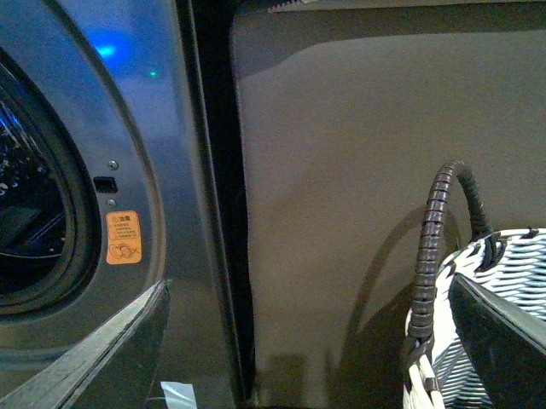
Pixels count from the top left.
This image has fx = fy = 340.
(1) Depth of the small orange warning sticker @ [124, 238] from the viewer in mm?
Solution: 324 mm
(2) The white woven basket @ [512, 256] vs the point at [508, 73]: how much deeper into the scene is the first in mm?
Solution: 52 mm
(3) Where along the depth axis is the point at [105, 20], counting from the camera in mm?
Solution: 221 mm
